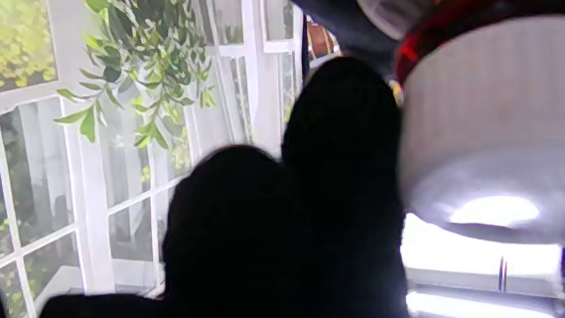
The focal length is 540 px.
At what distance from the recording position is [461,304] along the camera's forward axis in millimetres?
2516

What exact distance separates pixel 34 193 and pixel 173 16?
40.3 cm

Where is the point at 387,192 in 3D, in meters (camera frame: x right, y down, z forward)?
(0.018, 0.006, 0.104)

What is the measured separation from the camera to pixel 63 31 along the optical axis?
0.612 m

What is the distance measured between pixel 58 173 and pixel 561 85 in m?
0.613

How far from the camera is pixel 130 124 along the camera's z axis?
75.0cm

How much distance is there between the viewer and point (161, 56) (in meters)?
0.830

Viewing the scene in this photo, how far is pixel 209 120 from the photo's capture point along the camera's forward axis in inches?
38.71

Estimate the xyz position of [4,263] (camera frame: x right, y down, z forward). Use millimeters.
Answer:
(-312, 117, 559)

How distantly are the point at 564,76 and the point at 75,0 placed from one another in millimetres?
631

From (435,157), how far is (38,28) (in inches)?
22.76

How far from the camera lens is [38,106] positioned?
582mm

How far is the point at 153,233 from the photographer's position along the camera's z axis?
2.722ft

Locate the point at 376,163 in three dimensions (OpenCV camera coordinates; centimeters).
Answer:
(1.7, 0.1, 10.6)

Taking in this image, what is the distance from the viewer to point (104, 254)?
0.721 m

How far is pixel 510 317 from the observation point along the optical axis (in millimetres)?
2483
